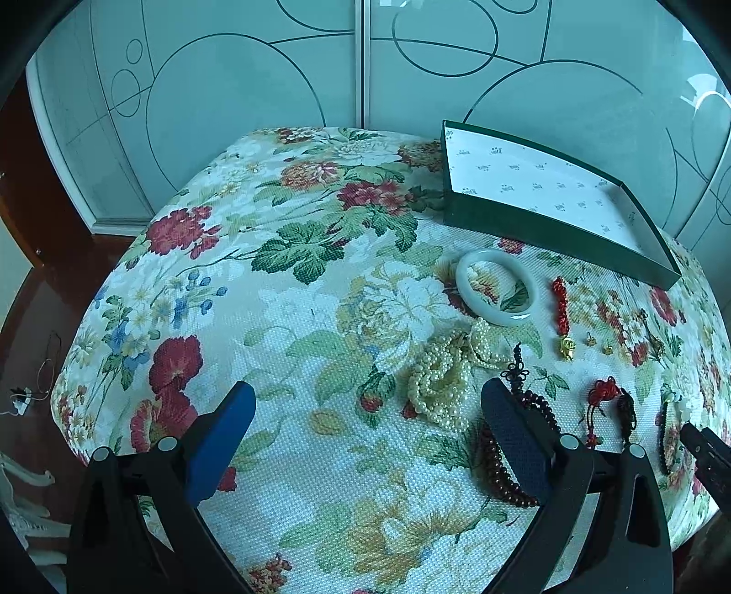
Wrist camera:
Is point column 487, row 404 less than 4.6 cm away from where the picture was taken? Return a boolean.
false
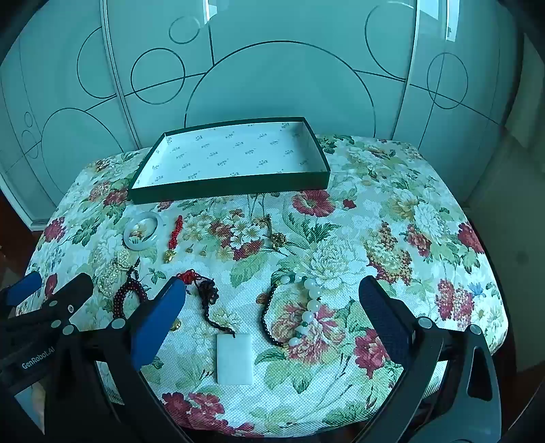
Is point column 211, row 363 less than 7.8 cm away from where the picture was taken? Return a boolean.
false
